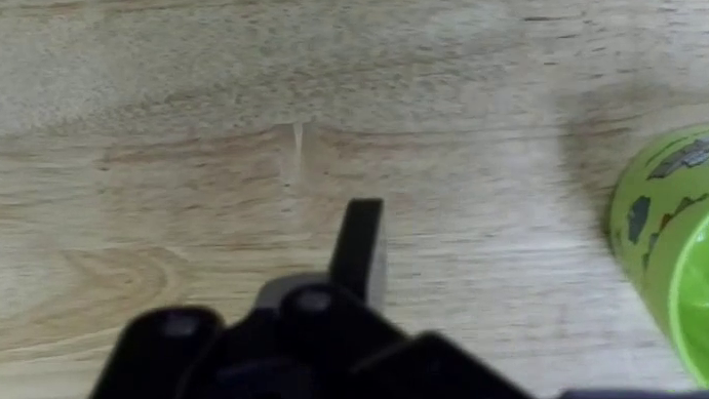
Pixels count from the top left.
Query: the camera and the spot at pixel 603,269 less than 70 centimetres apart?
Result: Yep.
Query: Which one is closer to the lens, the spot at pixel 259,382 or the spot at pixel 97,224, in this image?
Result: The spot at pixel 259,382.
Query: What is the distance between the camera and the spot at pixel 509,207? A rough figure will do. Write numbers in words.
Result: Thirty-two centimetres.
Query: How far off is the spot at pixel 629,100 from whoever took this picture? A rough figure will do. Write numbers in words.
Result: Thirty centimetres.
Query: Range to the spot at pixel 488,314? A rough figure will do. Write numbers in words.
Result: Thirty-three centimetres.
